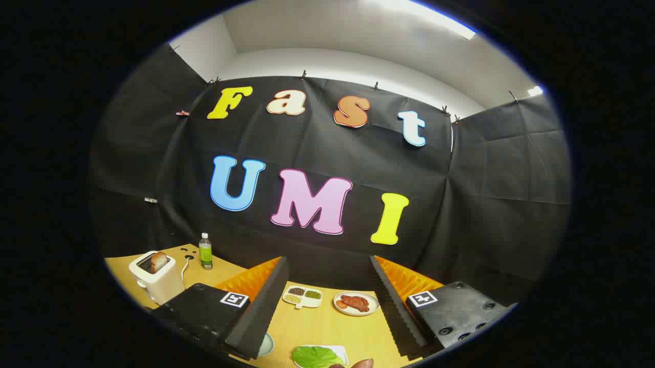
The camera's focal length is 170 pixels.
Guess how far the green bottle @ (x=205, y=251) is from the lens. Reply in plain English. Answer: Measured from the camera, the green bottle @ (x=205, y=251) is 54.3 centimeters away.
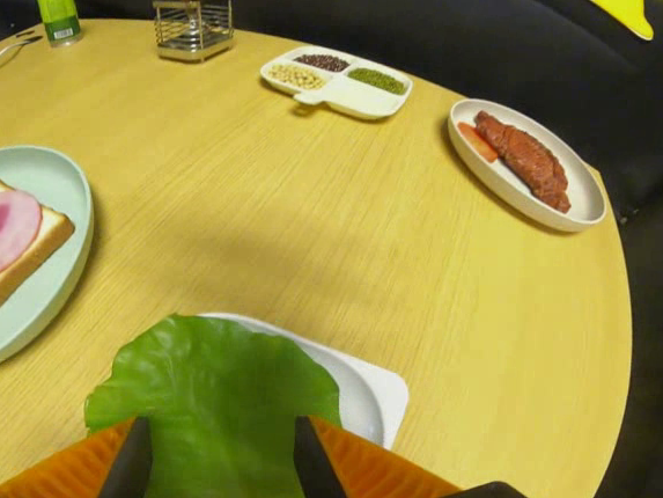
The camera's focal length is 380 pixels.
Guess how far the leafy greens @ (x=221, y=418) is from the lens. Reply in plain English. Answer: Measured from the camera, the leafy greens @ (x=221, y=418) is 14.3 centimeters away.
